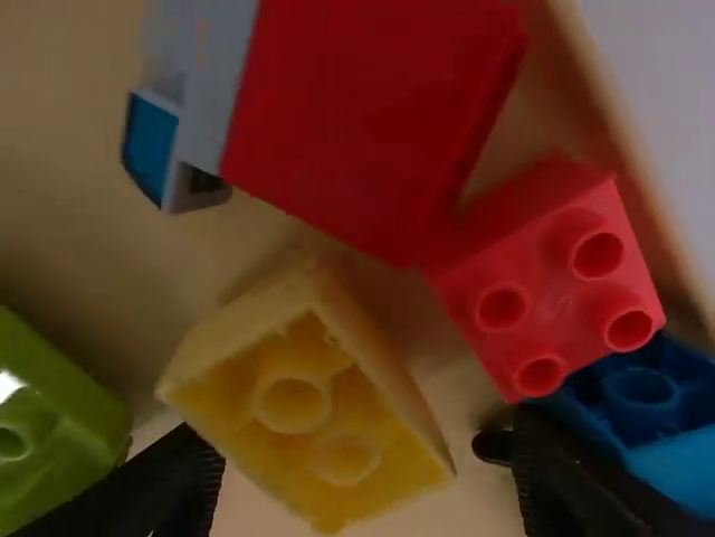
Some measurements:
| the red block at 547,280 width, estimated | 0.032 metres |
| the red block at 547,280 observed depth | 0.072 metres |
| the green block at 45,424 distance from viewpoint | 0.081 metres |
